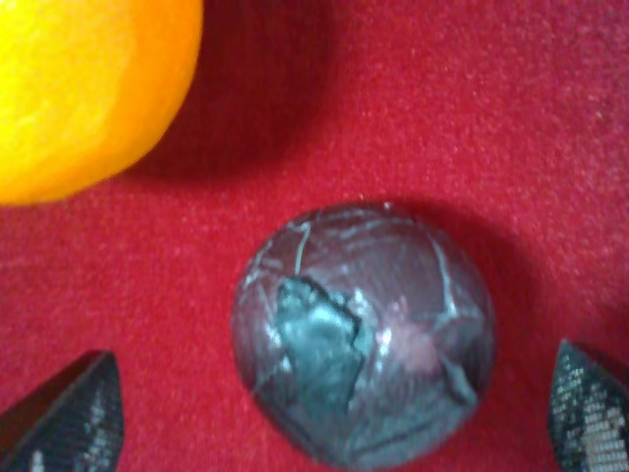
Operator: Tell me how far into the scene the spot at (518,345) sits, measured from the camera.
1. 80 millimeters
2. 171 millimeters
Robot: 2
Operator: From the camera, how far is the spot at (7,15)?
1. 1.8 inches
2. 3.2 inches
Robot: 2
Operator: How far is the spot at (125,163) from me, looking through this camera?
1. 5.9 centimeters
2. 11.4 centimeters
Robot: 2
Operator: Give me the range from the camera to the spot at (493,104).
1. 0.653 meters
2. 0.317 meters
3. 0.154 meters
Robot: 3
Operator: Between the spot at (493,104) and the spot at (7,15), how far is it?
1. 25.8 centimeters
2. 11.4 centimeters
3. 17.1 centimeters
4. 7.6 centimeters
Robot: 2
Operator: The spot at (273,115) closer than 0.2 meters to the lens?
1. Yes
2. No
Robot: 1
